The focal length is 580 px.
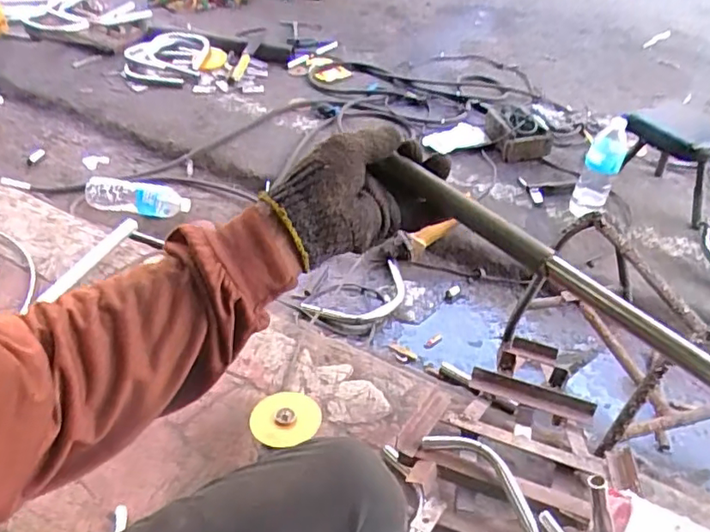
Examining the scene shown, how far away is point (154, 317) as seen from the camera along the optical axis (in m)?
0.383

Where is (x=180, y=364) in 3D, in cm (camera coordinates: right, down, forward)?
(-11.4, 6.4, 37.7)

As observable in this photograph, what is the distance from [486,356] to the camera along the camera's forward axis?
1.195m

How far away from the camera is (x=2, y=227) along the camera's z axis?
1.148 metres

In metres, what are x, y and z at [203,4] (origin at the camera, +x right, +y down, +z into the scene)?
(-0.571, -0.988, 2.181)

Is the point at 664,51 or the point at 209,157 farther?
the point at 664,51

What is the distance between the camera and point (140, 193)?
1.397 metres

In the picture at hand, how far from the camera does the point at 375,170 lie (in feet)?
1.567

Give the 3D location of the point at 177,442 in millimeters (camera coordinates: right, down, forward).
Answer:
(-261, 260, 849)

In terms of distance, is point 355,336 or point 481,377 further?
point 355,336

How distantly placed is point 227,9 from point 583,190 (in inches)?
58.23

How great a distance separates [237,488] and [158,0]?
2.133 m

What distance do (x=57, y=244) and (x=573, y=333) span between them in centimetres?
107.7

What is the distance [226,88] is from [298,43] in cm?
42.5

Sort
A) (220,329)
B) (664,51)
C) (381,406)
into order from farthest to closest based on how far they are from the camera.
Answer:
(664,51), (381,406), (220,329)

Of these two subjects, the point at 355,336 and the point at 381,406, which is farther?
the point at 355,336

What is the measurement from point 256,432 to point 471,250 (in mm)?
762

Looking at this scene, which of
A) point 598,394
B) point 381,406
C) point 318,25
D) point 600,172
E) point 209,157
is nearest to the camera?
point 381,406

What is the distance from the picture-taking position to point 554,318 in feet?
4.175

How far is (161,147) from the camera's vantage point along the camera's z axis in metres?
1.617

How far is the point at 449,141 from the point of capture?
167.0cm

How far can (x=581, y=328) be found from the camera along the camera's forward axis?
1.254 meters

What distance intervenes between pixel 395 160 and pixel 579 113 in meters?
1.555
